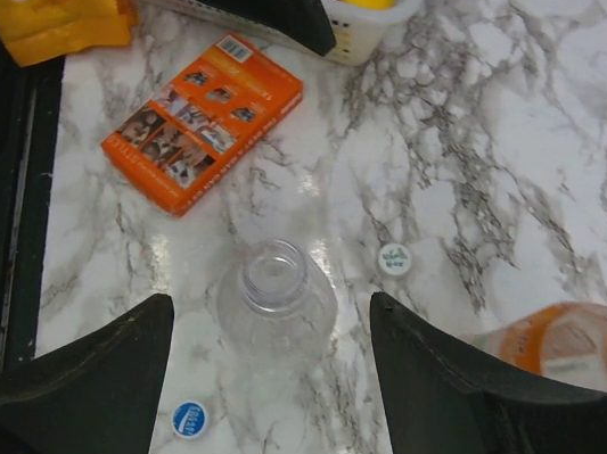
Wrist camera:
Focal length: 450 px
> whats closer to the camera the blue bottle cap at (189, 417) or the orange packet at (177, 146)
(A) the blue bottle cap (B) the orange packet
(A) the blue bottle cap
> Width across the blue bottle cap at (189, 417), please.
(A) 1.3 cm (B) 2.6 cm
(B) 2.6 cm
> The orange packet at (177, 146), length end to end?
(A) 9.1 cm (B) 17.9 cm (C) 12.8 cm
(B) 17.9 cm
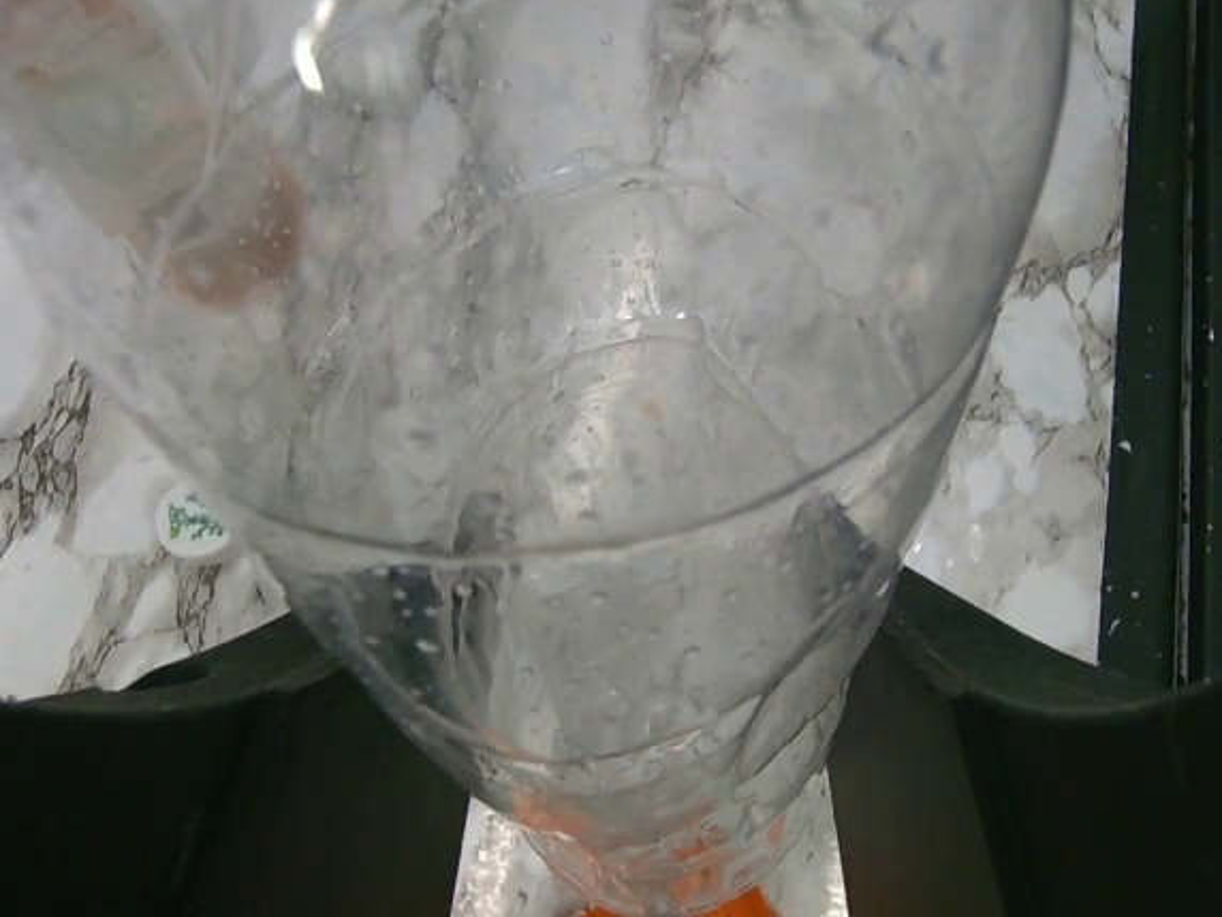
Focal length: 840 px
> Width across the small round whitish cap, please.
1.8 cm.
> The small round whitish cap, length end to end?
2.8 cm.
